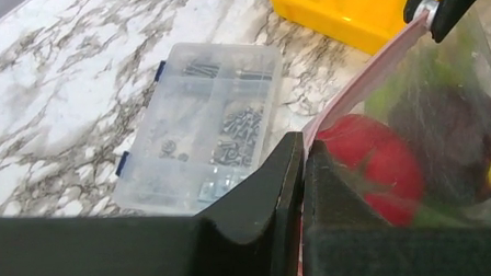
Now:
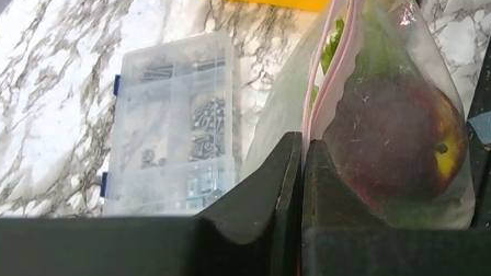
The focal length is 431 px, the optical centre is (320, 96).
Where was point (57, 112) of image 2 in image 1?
[91, 81]
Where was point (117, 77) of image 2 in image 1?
[162, 63]
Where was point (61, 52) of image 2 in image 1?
[111, 25]
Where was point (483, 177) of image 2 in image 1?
out of view
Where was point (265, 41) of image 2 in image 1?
[312, 67]
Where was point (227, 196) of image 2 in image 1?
on the gripper
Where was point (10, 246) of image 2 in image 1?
on the gripper
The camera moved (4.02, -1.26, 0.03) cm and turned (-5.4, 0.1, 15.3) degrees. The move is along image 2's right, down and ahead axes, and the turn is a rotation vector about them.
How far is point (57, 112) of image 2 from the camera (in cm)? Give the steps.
Match in image 1: (91, 81)
Lens distortion: small
Corrected for the turn = (91, 81) rotated by (5.4, -0.1, -15.3) degrees = (89, 102)
Parallax in x = 89 - 57 = 32 px
Pixels from centre = 89 - 320 = -231 px
Depth = (focal length * move right - pixels from centre * move ahead) / parallax = (431 * 4.02 - (-231) * 0.03) / 32 = (1732.62 - (-6.93)) / 32 = 1739.55 / 32 = 54.4 cm
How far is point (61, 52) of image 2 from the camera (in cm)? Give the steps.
Match in image 1: (111, 25)
Lens distortion: small
Corrected for the turn = (111, 25) rotated by (5.4, -0.1, -15.3) degrees = (90, 42)
Parallax in x = 90 - 61 = 29 px
Pixels from centre = 90 - 320 = -230 px
Depth = (focal length * move right - pixels from centre * move ahead) / parallax = (431 * 4.02 - (-230) * 0.03) / 29 = (1732.62 - (-6.9)) / 29 = 1739.52 / 29 = 60.0 cm
